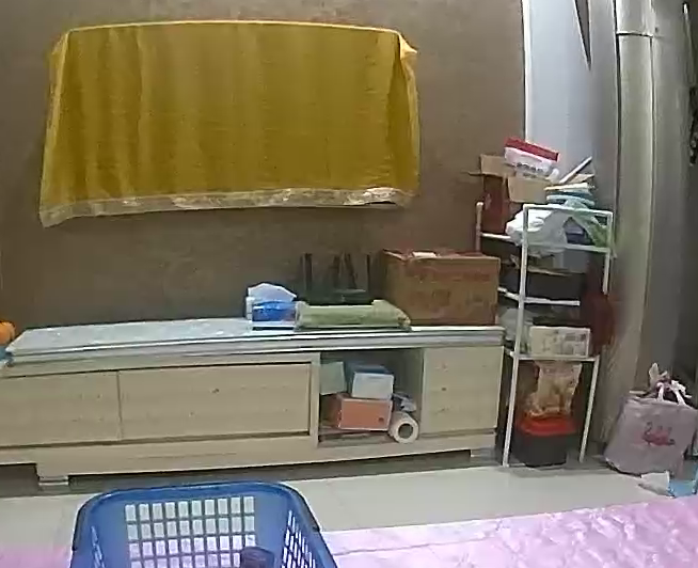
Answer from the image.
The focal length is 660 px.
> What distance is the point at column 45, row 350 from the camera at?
1.61 m.
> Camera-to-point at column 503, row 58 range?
2.18 m.
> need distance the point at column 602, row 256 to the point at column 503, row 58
0.78 m.
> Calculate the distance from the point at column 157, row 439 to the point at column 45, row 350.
0.40 m.
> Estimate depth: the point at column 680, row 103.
1.95 m.
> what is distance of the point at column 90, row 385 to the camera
1.63 m.
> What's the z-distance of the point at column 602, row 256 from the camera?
1.95 m.
